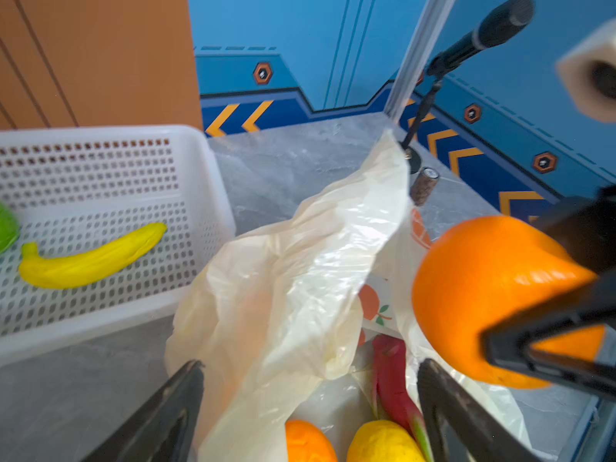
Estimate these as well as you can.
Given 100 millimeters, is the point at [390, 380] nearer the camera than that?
No.
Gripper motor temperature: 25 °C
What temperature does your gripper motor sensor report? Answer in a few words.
25 °C
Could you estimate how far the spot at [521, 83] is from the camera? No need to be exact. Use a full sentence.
The camera is separated from the spot at [521, 83] by 567 millimeters.
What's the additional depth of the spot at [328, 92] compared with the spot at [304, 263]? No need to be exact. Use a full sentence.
How much farther the spot at [328, 92] is than the spot at [304, 263] from the camera: 534 millimeters.
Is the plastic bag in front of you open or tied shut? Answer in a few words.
It is open.
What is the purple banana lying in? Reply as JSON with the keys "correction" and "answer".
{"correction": "The banana is yellow, not purple.", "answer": "a white basket"}
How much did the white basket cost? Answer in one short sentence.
I can't tell the basket's price from a photo.
